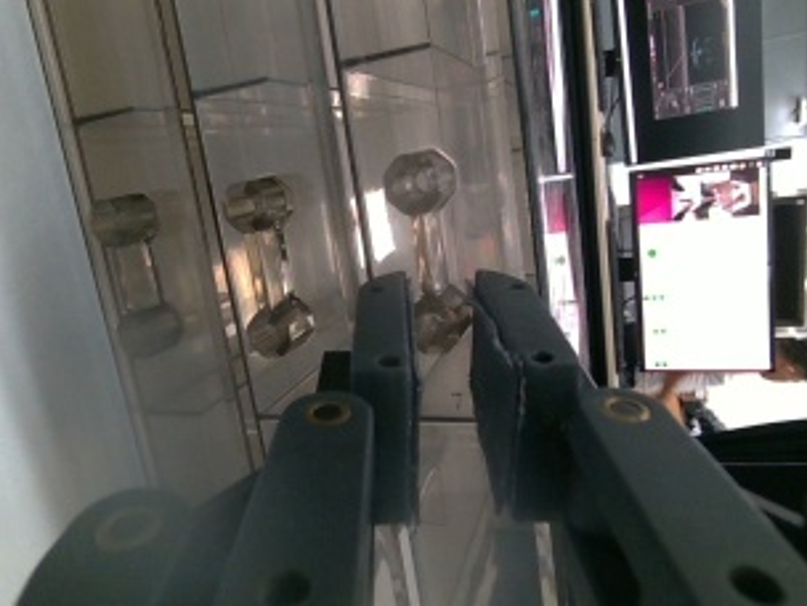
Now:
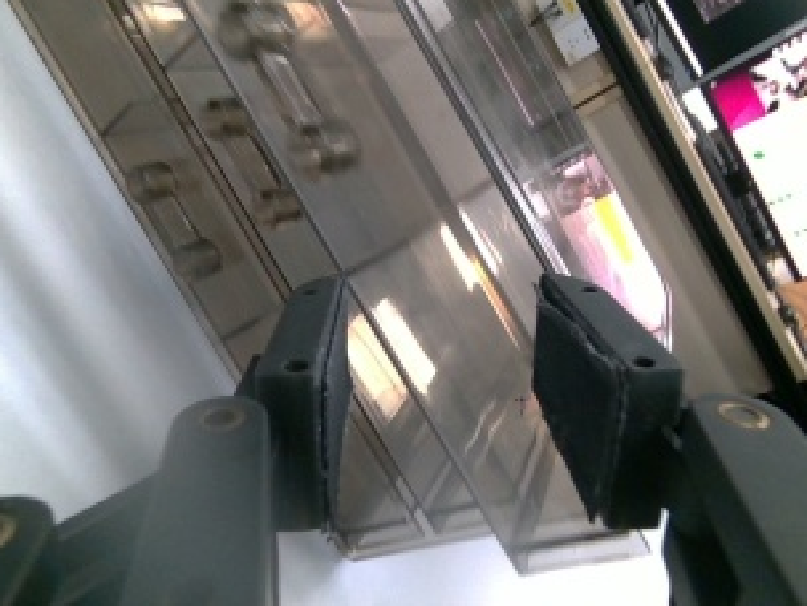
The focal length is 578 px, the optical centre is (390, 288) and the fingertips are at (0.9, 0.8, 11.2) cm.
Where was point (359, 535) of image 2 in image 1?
out of view
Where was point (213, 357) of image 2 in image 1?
[127, 447]
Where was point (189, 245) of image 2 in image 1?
[146, 311]
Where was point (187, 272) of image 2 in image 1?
[132, 342]
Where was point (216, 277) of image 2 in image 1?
[167, 355]
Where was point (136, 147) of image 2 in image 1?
[119, 167]
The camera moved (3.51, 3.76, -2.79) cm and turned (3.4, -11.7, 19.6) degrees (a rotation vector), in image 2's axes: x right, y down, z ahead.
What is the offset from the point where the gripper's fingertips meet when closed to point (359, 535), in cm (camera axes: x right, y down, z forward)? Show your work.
Same point in image 1: out of view, so can't triangulate
Depth by eye ≈ 17.8 cm
Right of the camera = (x − centre x) × depth / focal length = (359 − 390) × 17.8 / 578 = -1.0 cm
Down from the camera = (y − centre y) × depth / focal length = (535 − 288) × 17.8 / 578 = 7.6 cm
From the fingertips = (right, down, depth) − fingertips = (-1.0, 7.6, 17.8) − (0.9, 0.8, 11.2) = (-1.9, 6.8, 6.6) cm
If I closed now, would that point be between the fingertips? no
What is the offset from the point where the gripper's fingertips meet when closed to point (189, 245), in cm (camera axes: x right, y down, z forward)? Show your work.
Same point in image 1: (146, 311)
Lens distortion: small
Without the rotation = (146, 311) rotated by (-3.4, 11.7, -19.6) degrees = (298, 400)
Parallax in y = 400 − 245 = 155 px
Pixels from centre = 400 − 288 = 112 px
Depth = (focal length × move down − pixels from centre × move ahead) / parallax = (578 × 3.76 − 112 × (-2.79)) / 155 = (2173.28 − (-312.48)) / 155 = 2485.76 / 155 = 16.0 cm
Right of the camera = (x − centre x) × depth / focal length = (189 − 390) × 16.0 / 578 = -5.6 cm
Down from the camera = (y − centre y) × depth / focal length = (245 − 288) × 16.0 / 578 = -1.2 cm
From the fingertips = (right, down, depth) − fingertips = (-5.6, -1.2, 16.0) − (0.9, 0.8, 11.2) = (-6.5, -2.0, 4.8) cm
If I closed now, would that point be between the fingertips? no
